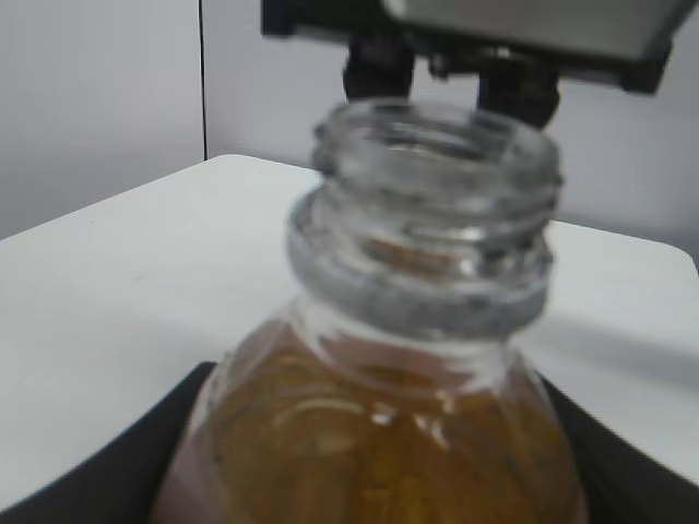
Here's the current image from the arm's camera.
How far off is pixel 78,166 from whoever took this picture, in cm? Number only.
65.4
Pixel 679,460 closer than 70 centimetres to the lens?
Yes.
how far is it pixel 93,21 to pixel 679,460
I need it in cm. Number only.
68.4
